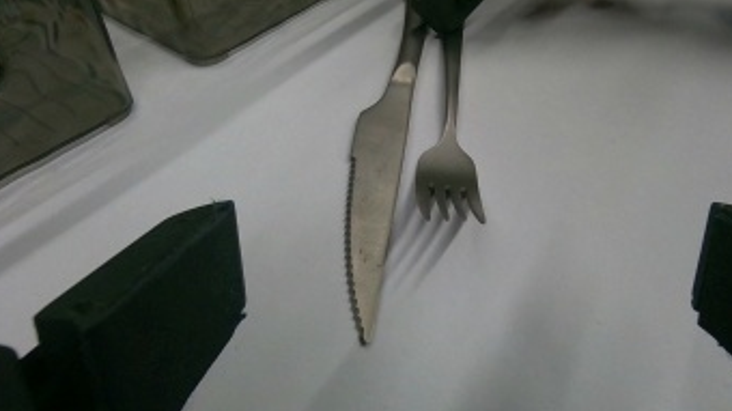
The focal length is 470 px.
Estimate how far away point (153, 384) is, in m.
0.07
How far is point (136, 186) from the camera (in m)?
0.16
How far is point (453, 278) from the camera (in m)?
0.15
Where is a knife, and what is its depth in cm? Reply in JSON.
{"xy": [379, 136], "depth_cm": 18.6}
